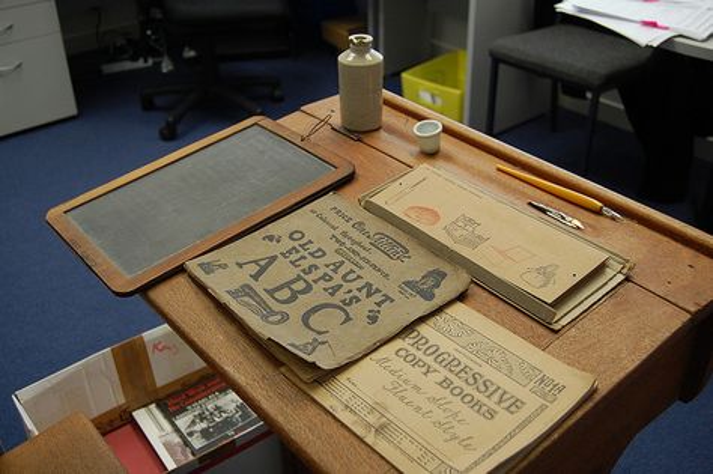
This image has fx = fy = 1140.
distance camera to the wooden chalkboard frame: 1097 mm
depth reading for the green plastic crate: 2606 mm
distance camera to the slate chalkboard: 1158 mm
